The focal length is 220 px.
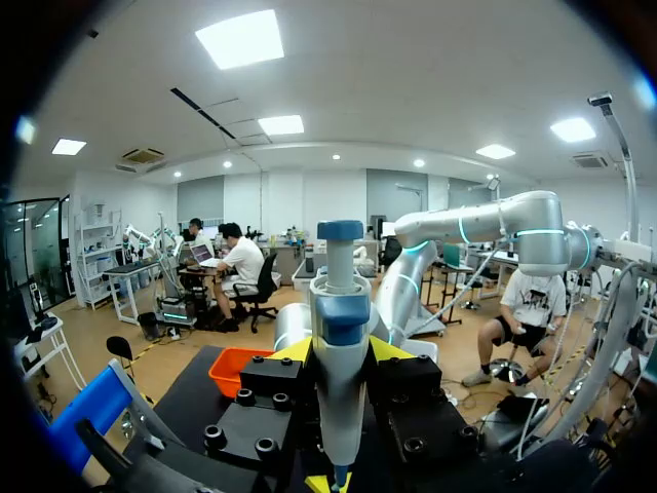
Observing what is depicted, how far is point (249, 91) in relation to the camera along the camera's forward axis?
165.1 centimetres

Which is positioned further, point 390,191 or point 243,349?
point 390,191

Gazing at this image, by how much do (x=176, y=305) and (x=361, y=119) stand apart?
134.15 inches

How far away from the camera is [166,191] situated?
14.458 feet

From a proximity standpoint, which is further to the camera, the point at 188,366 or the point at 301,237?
the point at 301,237

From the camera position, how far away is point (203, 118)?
6.421 feet

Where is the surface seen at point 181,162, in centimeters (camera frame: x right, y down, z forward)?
(-309.2, -184.9, 313.8)

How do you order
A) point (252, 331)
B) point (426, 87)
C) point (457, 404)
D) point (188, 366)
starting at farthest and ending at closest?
point (252, 331), point (426, 87), point (457, 404), point (188, 366)

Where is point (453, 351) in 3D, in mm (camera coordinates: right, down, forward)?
(1145, 951, 1831)

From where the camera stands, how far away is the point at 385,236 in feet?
13.98

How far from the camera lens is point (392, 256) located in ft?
13.16

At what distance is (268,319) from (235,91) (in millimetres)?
2696

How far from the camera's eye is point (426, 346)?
5.052 feet

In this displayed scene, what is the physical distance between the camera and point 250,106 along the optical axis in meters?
1.97

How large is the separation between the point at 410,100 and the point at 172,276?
3673 mm

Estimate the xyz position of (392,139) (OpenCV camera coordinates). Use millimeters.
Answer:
(915, -2023, 3269)

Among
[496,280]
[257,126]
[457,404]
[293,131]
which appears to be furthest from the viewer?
[496,280]

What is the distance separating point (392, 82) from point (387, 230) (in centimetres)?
375.4

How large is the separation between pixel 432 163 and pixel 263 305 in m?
4.42

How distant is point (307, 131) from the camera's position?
3011 millimetres

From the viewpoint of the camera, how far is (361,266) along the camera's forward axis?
2.09 metres

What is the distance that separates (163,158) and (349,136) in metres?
3.56

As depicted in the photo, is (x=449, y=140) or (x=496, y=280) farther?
(x=496, y=280)
